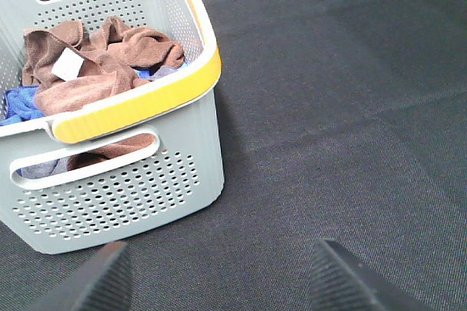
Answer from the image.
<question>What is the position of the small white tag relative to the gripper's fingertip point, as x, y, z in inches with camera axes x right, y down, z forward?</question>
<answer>(-7.0, -5.7, 12.6)</answer>
